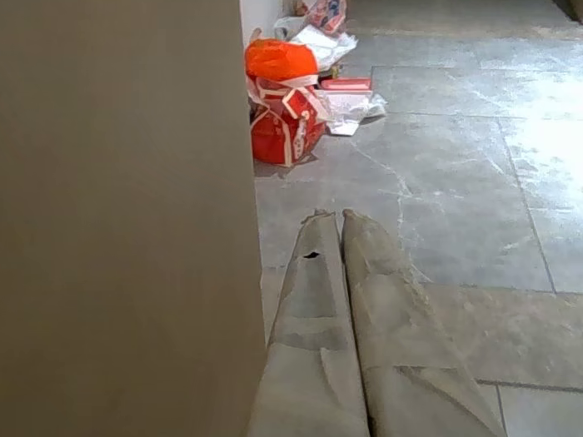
### Work out how far the point at 444,221 is from the camera's viewpoint. I need it in inches.
That's 50.7 inches.

### Work out how far the point at 126,85 is from the camera's viewpoint. I need it in inches.
Somewhere near 13.3 inches.

### Tell me the distance from the viewpoint to the point at 343,66. I need it in inches.
It's about 83.0 inches away.

### Which is closest to the camera between the point at 476,312 and the point at 408,188?
Looks like the point at 476,312.

### Please tell me the depth of the point at 236,320 as seen from the camera. I need it in inches.
That's 27.1 inches.

